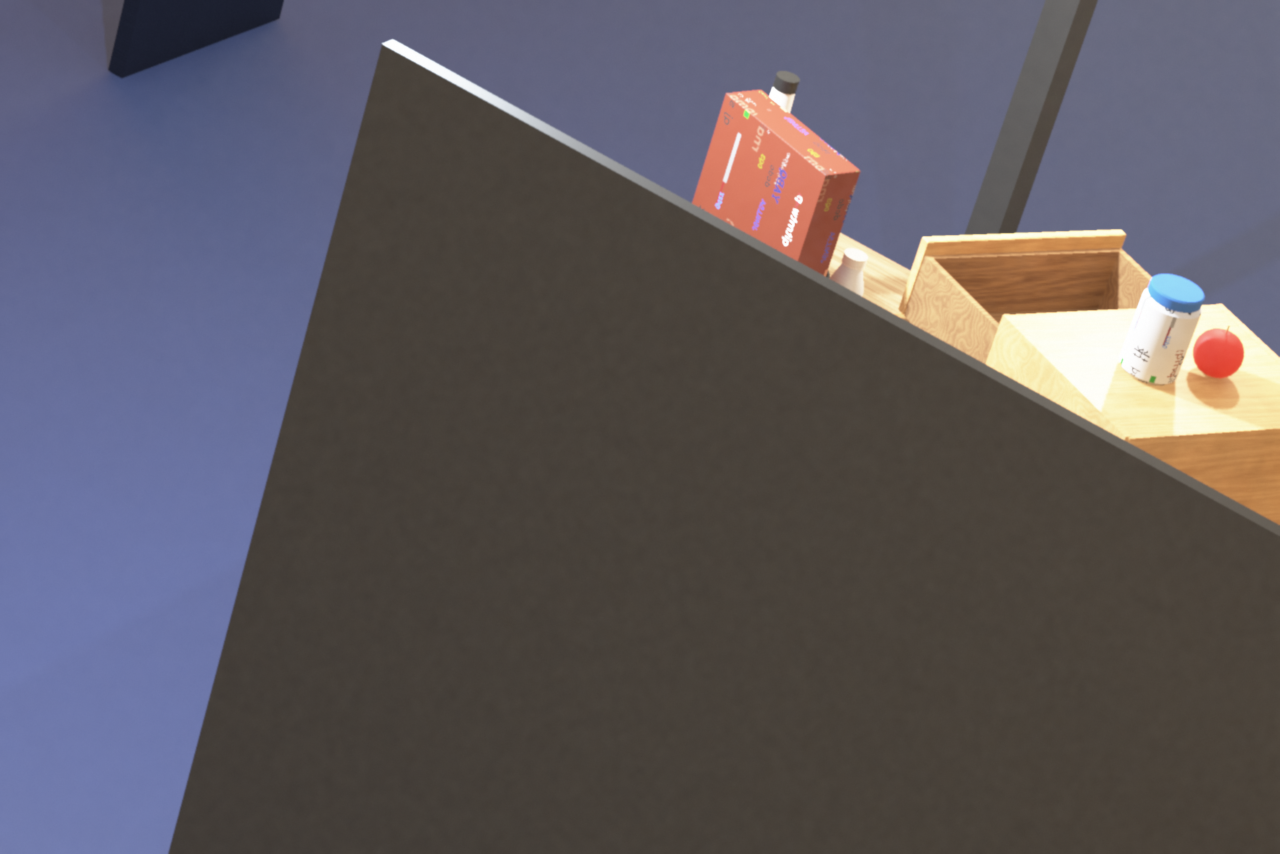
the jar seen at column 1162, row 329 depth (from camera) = 5.1 metres
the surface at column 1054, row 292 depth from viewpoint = 5.5 metres
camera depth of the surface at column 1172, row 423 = 5.0 metres
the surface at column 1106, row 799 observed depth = 4.5 metres
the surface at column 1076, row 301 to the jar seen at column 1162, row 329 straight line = 0.4 metres
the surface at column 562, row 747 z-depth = 4.9 metres
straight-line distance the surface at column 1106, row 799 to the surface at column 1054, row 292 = 1.1 metres
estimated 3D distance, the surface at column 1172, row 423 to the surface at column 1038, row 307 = 0.5 metres
